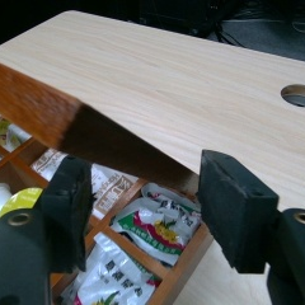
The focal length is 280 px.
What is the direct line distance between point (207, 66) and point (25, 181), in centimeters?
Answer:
32.1 cm.
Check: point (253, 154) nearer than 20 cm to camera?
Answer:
No.
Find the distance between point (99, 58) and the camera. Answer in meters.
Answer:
0.476 m.
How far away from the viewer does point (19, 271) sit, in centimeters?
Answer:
4.9 cm.
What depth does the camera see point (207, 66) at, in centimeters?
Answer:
44.0 cm.
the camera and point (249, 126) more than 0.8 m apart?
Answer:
No.
